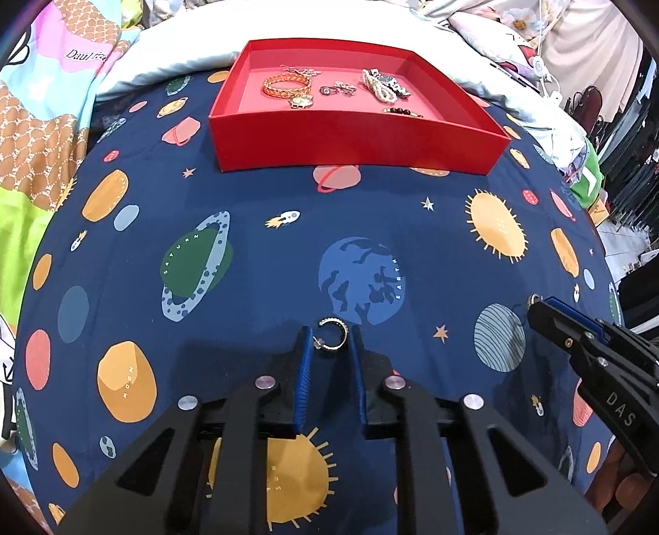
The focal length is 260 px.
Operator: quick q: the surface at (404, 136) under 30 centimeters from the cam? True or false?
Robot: True
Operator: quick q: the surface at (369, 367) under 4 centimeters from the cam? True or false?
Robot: False
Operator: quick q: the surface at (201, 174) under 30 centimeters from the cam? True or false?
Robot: True
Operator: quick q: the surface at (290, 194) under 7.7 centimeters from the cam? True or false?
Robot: False
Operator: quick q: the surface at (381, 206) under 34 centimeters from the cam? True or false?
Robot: True
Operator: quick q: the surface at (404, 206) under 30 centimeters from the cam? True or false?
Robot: True
